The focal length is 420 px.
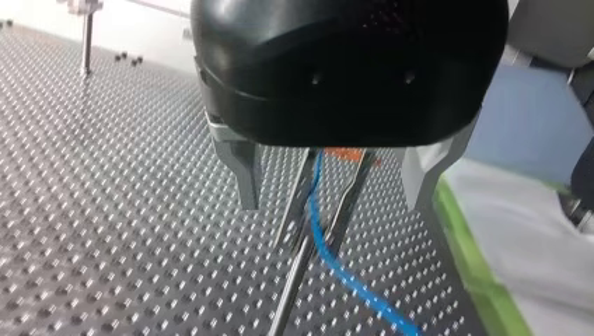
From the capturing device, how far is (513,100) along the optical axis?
1.123 meters

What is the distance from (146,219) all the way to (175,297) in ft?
0.333

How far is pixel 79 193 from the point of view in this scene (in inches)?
15.29

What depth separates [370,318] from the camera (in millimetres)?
348

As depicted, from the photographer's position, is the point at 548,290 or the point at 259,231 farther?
the point at 548,290

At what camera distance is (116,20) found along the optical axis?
1.302m

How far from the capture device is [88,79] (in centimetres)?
64.4

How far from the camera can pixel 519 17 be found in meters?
1.248

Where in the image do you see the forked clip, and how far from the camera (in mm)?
(299, 202), 205 mm

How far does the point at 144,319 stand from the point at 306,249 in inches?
5.52

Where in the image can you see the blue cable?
[324, 254]

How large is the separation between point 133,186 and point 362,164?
301 mm

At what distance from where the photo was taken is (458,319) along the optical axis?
1.241 ft

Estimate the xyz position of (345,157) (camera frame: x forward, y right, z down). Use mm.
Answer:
(654, 67, -37)

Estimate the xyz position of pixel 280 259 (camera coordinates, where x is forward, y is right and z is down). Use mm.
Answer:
(383, -19, 71)

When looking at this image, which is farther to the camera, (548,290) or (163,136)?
(163,136)

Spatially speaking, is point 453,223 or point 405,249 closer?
point 405,249

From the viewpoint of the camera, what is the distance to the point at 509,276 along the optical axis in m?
0.474

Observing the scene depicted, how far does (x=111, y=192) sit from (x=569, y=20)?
1270mm
